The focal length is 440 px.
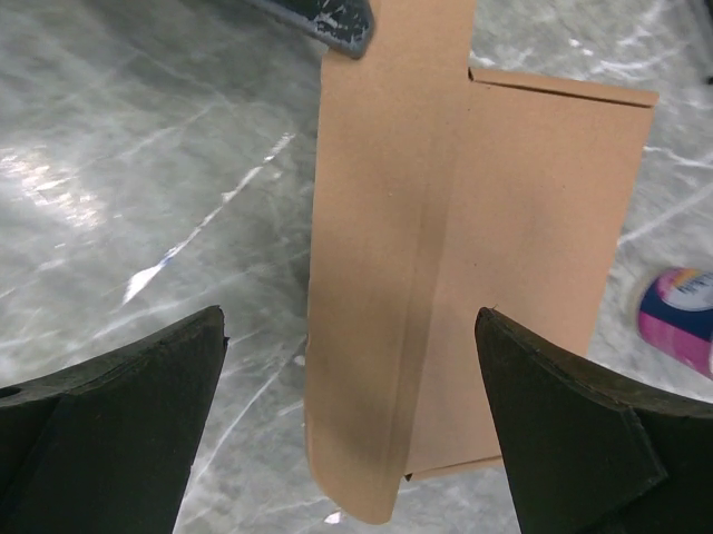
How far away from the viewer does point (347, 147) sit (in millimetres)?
148

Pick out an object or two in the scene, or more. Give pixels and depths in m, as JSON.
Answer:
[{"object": "paper box", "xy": [490, 256], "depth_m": 0.170}]

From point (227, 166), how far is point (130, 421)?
0.134 metres

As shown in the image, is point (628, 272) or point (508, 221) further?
point (628, 272)

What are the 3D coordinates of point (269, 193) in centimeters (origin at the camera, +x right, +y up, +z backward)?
(-4.5, 3.4, -20.7)

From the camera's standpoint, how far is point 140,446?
9.5 centimetres

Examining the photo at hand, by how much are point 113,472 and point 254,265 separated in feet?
0.440

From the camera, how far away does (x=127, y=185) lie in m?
0.189

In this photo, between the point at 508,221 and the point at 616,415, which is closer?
the point at 616,415

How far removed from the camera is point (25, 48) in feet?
0.550

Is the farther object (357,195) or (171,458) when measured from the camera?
(357,195)

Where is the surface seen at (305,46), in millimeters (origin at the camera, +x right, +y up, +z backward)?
(-27, 99, -197)

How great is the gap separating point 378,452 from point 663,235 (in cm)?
24.4

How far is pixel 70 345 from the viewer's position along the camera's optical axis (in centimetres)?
19.6

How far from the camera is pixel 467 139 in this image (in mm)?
151

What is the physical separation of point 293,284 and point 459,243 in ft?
0.306

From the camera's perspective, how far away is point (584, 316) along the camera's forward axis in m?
0.198

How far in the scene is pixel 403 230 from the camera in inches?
5.94
